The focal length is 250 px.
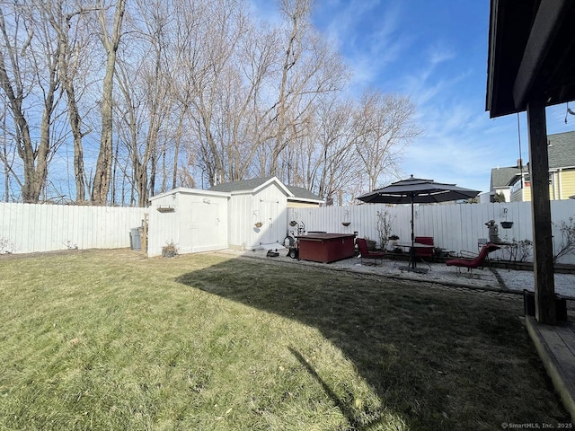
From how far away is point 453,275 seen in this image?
6.09m

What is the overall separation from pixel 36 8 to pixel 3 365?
9.59 meters

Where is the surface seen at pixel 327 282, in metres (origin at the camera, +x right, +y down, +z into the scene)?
(0.88, 1.47, 5.48)

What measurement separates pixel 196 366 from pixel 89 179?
18077 millimetres

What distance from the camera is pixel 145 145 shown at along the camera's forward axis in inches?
656

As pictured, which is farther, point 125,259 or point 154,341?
point 125,259

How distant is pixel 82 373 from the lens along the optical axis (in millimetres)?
2271

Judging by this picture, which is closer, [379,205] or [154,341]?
[154,341]

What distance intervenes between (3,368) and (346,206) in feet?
32.5

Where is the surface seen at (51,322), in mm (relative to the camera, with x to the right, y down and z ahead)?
(-3129, 1424, 3309)

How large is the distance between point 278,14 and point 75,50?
12.9m

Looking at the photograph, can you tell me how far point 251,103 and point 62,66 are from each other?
1085 cm

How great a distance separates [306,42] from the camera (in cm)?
1828

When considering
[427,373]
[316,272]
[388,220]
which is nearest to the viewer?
[427,373]

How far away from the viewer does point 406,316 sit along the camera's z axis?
11.7 feet

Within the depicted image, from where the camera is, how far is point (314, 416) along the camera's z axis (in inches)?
70.1

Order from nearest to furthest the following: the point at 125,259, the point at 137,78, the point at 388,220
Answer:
the point at 125,259 < the point at 388,220 < the point at 137,78

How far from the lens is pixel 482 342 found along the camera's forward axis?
2777 millimetres

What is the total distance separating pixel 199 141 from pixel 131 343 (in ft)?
59.8

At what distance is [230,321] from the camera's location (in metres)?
3.35

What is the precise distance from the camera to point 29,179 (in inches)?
452

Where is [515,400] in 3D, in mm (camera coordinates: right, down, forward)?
(1721, 1402, 1885)
